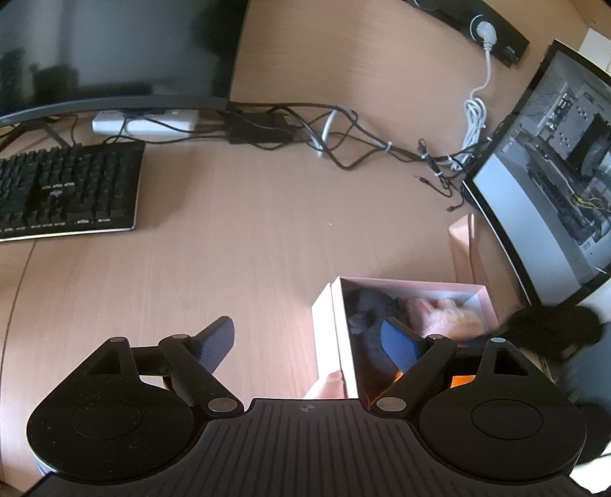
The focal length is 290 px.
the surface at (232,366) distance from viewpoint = 0.231 m
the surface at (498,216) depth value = 0.468 m
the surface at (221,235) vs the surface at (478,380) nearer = the surface at (478,380)
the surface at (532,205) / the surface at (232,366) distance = 0.530 m
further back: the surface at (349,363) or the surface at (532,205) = the surface at (532,205)
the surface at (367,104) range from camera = 0.463 m
